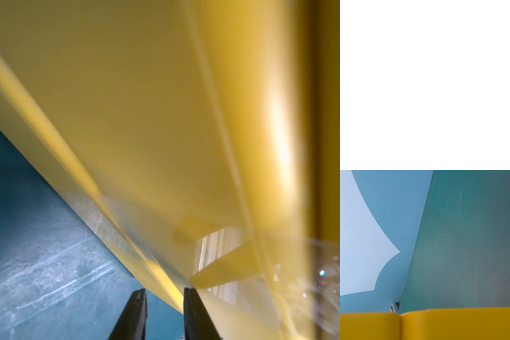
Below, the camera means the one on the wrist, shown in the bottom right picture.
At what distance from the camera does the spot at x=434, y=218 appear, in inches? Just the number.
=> 20.5
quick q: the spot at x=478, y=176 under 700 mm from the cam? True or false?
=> true
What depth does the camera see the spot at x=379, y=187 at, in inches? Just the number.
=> 23.7
